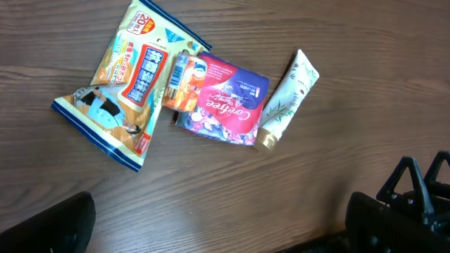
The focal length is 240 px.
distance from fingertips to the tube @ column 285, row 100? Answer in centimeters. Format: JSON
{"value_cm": 37.8}
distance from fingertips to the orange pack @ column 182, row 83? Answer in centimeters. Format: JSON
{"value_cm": 23.5}
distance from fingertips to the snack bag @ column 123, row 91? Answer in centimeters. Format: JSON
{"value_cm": 28.7}
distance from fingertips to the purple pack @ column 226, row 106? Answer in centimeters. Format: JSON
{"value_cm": 28.0}
